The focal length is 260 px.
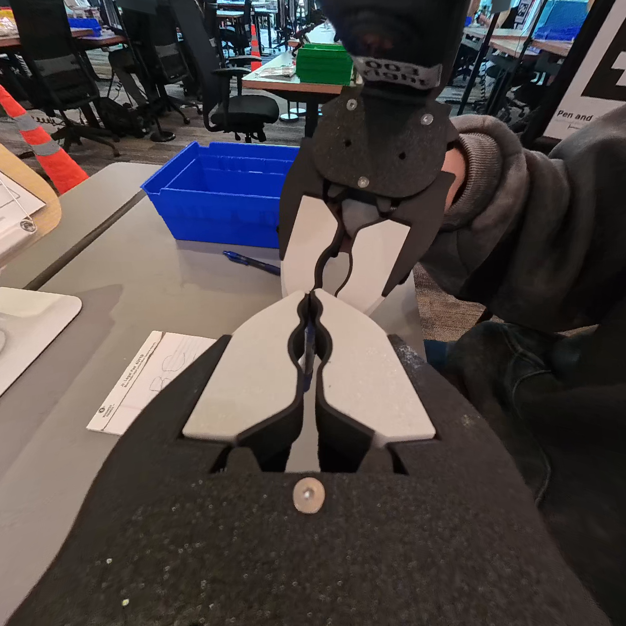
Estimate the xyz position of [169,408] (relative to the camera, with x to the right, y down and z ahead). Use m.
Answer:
(-0.038, 0.025, 0.069)

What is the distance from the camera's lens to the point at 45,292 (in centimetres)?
39.0

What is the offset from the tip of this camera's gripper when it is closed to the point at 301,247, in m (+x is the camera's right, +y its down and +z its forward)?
(-0.006, -0.030, 0.013)

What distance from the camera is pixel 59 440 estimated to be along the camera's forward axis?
267mm

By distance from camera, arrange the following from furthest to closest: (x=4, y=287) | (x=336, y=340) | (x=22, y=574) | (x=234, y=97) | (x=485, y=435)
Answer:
(x=234, y=97) → (x=4, y=287) → (x=22, y=574) → (x=336, y=340) → (x=485, y=435)

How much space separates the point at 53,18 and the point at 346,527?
338.5 centimetres

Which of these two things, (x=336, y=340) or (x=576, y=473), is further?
(x=576, y=473)

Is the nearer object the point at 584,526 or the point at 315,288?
the point at 315,288

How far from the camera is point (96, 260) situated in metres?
0.45

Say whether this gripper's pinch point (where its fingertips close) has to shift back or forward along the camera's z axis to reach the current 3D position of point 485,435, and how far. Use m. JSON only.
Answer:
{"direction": "back", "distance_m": 0.080}

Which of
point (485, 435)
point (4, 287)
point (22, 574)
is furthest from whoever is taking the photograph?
point (4, 287)

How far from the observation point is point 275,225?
17.10 inches

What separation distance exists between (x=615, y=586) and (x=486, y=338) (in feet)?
0.97

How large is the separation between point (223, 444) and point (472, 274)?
0.32 meters

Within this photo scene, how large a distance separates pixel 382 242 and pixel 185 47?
15.615 feet

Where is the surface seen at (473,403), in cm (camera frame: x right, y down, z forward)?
(22.9, 12.9, 37.5)

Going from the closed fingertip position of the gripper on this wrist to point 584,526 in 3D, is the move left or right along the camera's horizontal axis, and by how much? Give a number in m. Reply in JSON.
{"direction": "right", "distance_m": 0.251}

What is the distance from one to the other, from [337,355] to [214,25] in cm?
516.7

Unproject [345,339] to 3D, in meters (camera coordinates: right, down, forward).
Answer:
(0.011, 0.009, 0.094)

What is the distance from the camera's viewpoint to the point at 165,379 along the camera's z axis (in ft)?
1.01

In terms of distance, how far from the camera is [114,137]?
2695 mm

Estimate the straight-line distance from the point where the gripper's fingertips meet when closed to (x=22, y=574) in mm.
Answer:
317

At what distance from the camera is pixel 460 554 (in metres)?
0.04

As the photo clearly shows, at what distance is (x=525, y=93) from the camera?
8.631ft

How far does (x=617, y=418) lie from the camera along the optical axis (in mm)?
239

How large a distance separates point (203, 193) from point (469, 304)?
1403mm

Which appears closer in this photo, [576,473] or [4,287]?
[576,473]
